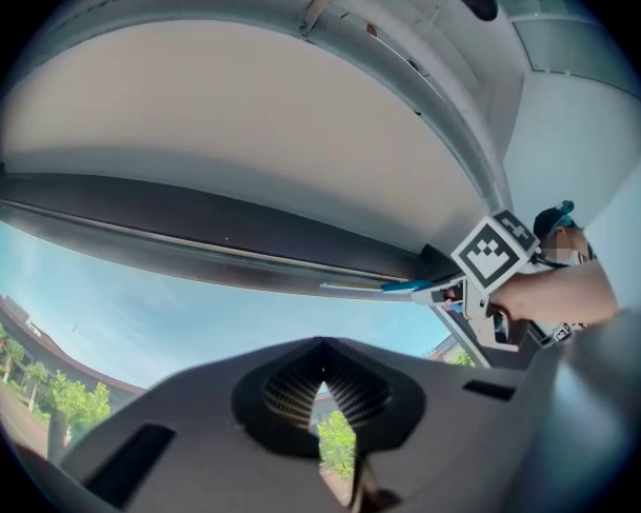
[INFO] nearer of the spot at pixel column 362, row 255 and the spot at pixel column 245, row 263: The spot at pixel column 245, row 263
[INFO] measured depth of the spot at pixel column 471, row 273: 13.6 centimetres
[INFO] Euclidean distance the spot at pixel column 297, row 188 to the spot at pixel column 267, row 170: 6.0 centimetres
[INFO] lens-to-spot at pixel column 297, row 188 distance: 27.4 centimetres
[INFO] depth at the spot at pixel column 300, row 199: 28.9 centimetres
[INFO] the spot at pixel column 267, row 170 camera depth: 24.3 centimetres
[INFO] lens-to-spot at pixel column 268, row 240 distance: 28.0 centimetres
